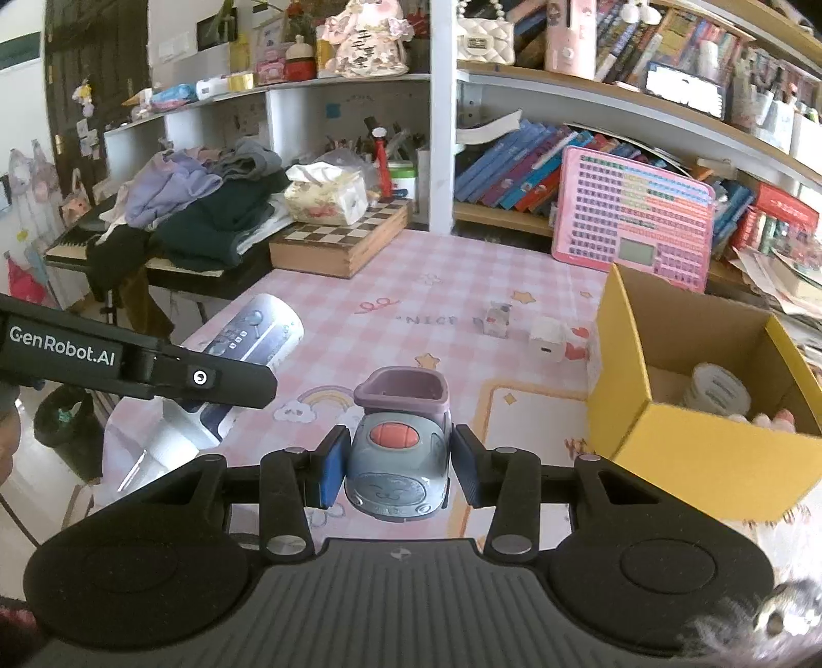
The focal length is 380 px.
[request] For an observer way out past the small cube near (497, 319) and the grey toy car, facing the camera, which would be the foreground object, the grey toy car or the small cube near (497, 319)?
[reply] the small cube
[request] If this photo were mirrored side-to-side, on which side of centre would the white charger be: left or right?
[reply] left
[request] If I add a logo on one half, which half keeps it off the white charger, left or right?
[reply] left
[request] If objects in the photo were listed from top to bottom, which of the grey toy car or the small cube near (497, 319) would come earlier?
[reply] the small cube
